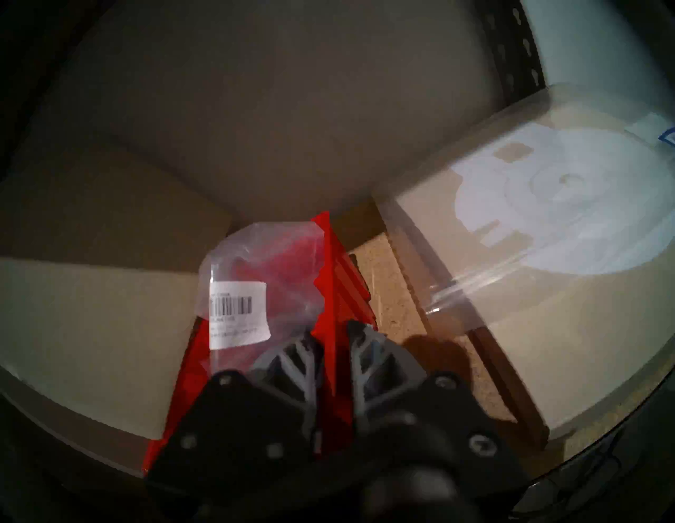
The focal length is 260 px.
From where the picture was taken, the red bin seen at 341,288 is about 14.2 cm away.
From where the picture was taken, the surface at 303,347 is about 10.3 cm away.
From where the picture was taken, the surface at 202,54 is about 22.1 cm away.
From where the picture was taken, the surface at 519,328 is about 9.3 cm away.
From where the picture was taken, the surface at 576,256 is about 9.6 cm away.
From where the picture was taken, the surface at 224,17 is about 20.4 cm away.
